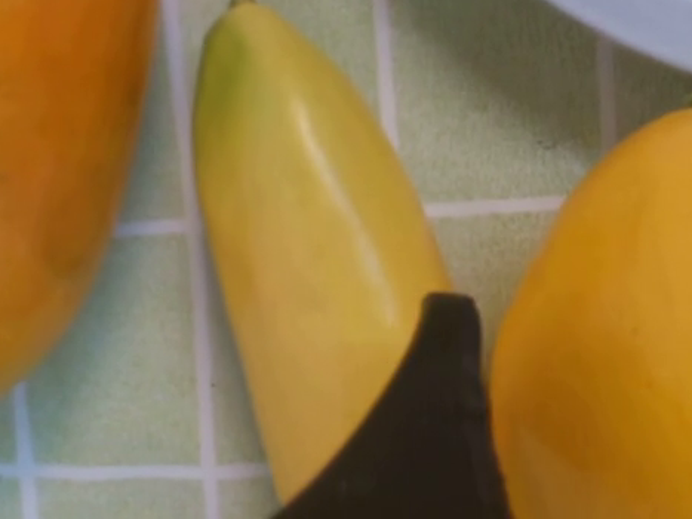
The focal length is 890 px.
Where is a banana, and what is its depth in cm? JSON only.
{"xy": [310, 252], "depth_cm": 14.7}
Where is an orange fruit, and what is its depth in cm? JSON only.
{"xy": [30, 104], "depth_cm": 14.0}
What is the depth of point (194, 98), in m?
0.165
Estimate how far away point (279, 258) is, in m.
0.149
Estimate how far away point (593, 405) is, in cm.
11.9
